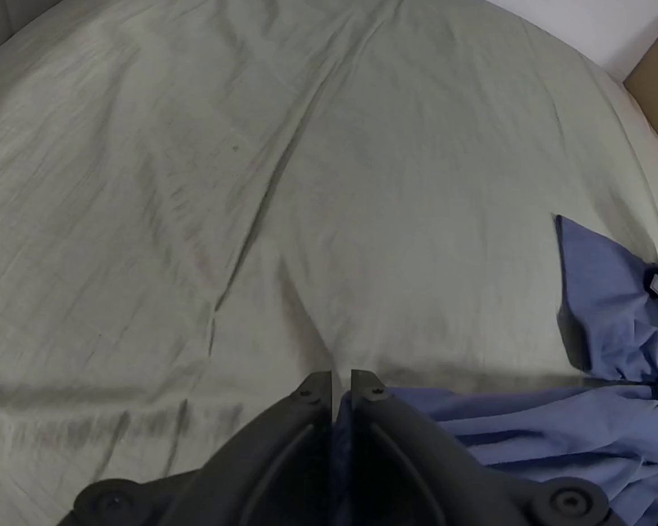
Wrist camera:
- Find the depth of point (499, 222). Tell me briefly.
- Looks like 225 mm.
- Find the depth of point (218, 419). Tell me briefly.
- Looks like 140 mm.
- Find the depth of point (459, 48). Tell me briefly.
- Looks like 355 mm.
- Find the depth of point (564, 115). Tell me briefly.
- Looks like 343 mm.
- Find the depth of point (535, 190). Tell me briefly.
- Looks like 252 mm.
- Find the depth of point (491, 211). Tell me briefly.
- Looks like 228 mm.
